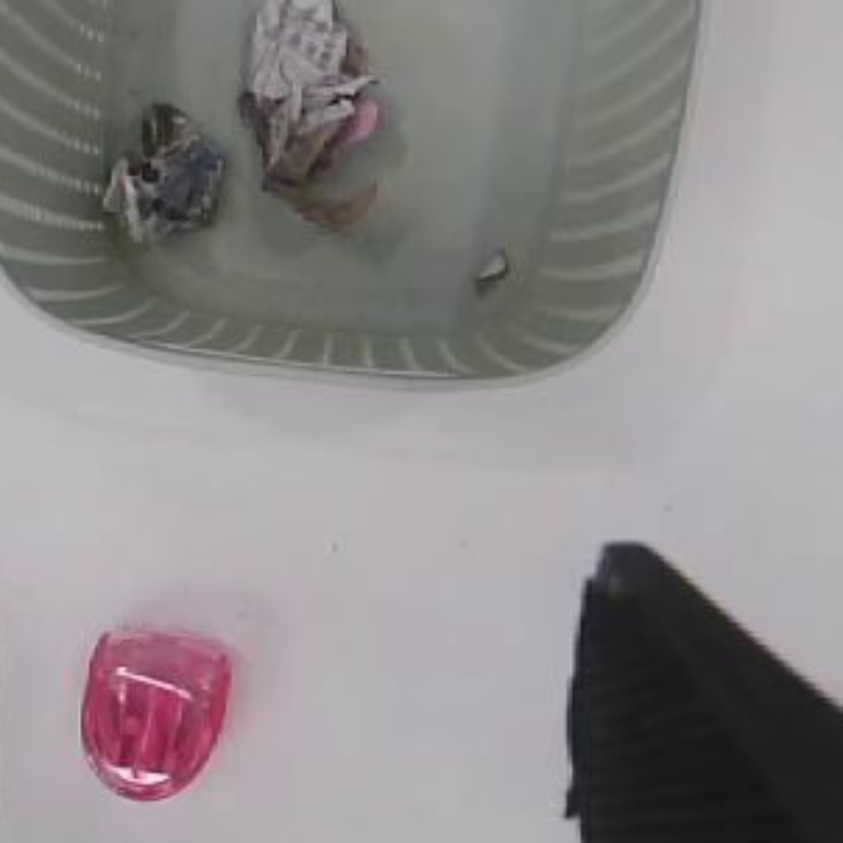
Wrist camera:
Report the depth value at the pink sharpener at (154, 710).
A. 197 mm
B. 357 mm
B
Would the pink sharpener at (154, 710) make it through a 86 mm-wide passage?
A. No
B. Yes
B
